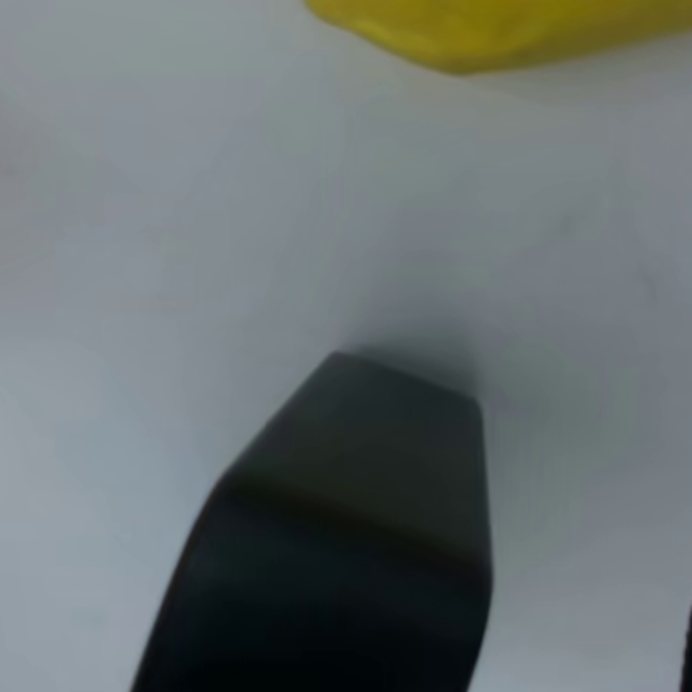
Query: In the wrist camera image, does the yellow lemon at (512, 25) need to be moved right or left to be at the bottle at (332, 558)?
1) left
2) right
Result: 1
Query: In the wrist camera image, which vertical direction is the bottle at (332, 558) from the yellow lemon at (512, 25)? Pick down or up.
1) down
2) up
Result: 1
